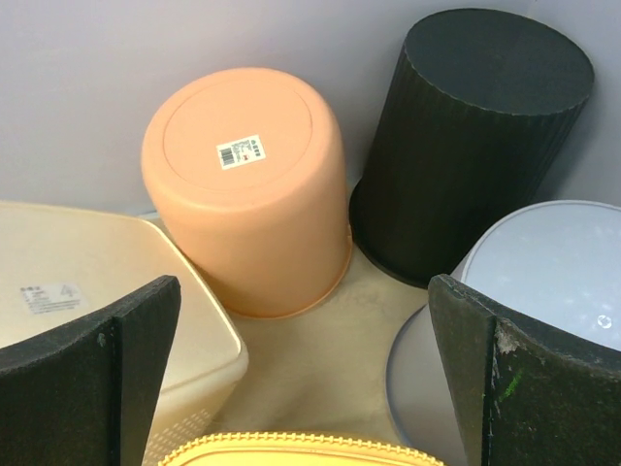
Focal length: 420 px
Tell me the distance from the viewpoint to the black ribbed bin at 492,83. Answer in a sentence. The distance between the lens and the black ribbed bin at 492,83 is 15.1 inches.
By how much, and which way, is the black ribbed bin at 492,83 off to the side of the gripper? Answer in a sentence. Seen from the wrist camera, the black ribbed bin at 492,83 is offset from the fingertips by 6.8 inches to the right.
